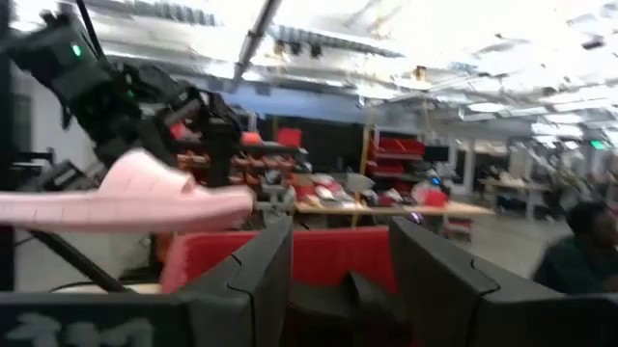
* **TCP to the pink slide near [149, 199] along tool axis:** 6.1 inches
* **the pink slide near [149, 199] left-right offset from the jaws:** Left by 6.1 inches
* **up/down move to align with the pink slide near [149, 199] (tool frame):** Down by 2.4 inches
